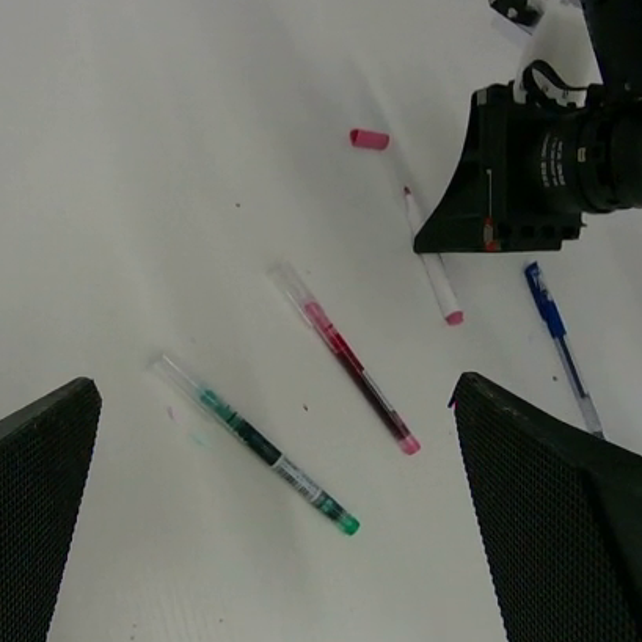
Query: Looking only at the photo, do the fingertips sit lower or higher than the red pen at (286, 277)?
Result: lower
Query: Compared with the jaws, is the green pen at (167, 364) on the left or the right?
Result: left
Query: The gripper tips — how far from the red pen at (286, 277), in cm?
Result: ~24.4 cm
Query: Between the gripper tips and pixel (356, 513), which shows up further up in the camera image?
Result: the gripper tips
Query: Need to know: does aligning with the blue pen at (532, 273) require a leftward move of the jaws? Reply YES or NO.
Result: NO
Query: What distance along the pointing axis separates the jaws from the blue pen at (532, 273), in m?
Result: ~0.259 m
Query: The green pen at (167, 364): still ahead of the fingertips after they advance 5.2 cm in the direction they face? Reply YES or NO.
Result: YES
